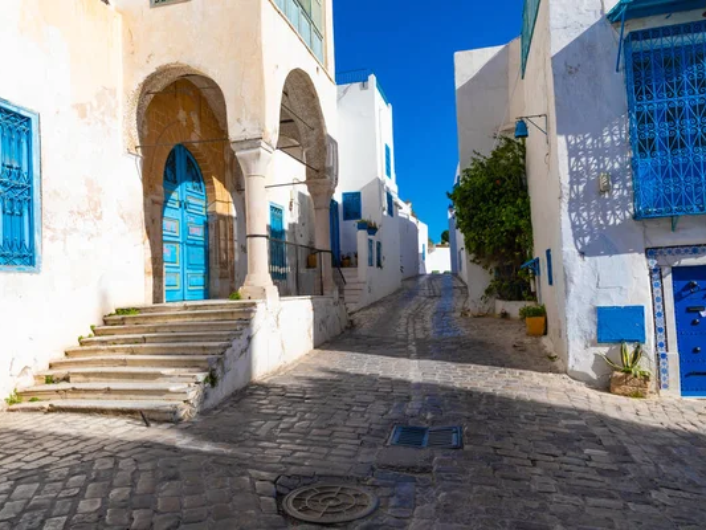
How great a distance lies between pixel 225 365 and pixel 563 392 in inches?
160

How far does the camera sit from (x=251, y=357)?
6824mm

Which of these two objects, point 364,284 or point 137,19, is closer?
point 137,19

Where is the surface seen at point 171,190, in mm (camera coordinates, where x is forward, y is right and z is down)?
(9328, -3296, -1358)

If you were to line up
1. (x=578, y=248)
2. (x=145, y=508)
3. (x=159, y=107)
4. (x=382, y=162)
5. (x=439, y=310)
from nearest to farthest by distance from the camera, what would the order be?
(x=145, y=508)
(x=578, y=248)
(x=159, y=107)
(x=439, y=310)
(x=382, y=162)

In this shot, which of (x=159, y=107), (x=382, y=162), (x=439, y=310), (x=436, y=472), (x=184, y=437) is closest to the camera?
(x=436, y=472)

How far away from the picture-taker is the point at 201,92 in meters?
10.0

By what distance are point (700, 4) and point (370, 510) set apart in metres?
7.07

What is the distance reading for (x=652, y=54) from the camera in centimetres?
671

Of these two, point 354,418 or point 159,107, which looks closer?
point 354,418

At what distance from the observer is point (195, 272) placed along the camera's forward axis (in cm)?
998

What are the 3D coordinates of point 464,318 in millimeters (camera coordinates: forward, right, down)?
(12774, 2725, 1317)

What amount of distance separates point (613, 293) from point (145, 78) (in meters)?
7.38

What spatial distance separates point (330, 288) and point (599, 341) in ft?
18.5

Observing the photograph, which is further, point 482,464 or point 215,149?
point 215,149

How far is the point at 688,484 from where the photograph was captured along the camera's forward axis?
150 inches

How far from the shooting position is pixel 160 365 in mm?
6137

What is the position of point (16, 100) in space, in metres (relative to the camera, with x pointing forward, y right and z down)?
(5.90, -3.89, -1.91)

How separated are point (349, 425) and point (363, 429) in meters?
0.18

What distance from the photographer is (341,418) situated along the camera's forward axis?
526 centimetres

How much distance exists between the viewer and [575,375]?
22.4 feet

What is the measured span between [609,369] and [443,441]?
328 centimetres

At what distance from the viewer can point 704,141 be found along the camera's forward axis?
6.48 m
